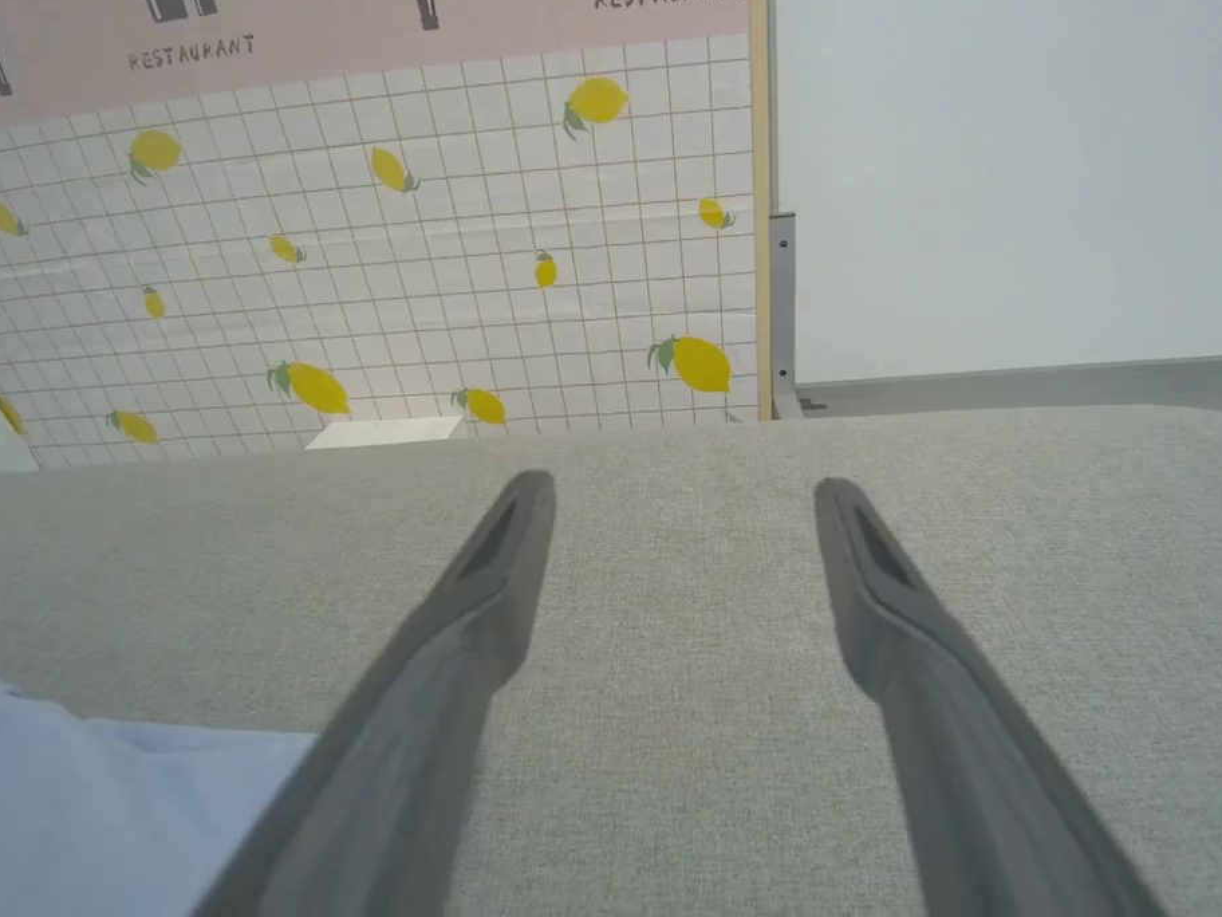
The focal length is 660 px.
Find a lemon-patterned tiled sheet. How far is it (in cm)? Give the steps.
Position in the image: (425, 241)
Endpoints: (305, 82), (327, 423)
Size in the image = sqrt((327 - 305)^2 + (423 - 82)^2) = 342 px
Physical size: about 46.0 cm
Depth = focal length * physical size / size in the image = 660 * 46.0 / 342 = 88.8 cm
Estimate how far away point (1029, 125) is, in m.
0.893
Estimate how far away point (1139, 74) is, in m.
0.853
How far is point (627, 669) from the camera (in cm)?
26.4
